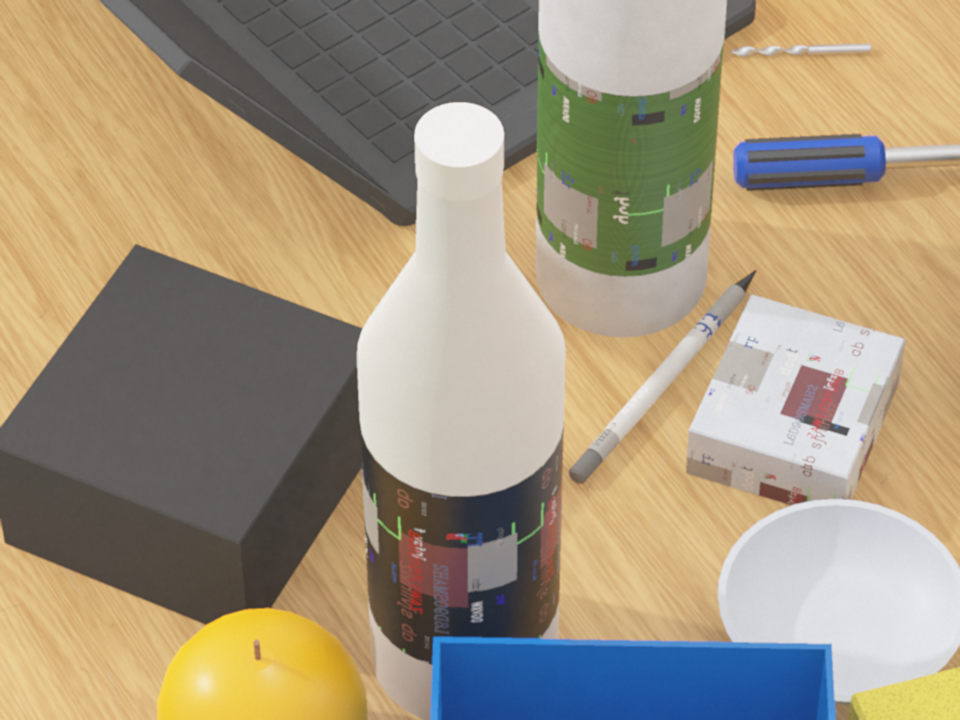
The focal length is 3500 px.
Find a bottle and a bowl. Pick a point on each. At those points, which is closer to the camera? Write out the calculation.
Bottle: pixel (459, 424), depth: about 125.0 cm
Bowl: pixel (846, 591), depth: about 143.2 cm
Depths: 125.0 < 143.2
Answer: bottle
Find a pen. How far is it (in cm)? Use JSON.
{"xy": [659, 381], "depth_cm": 149.8}
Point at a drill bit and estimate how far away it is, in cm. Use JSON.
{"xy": [806, 50], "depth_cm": 163.3}
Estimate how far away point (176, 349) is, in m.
1.433
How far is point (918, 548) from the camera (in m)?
1.428
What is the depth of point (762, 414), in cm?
145.8
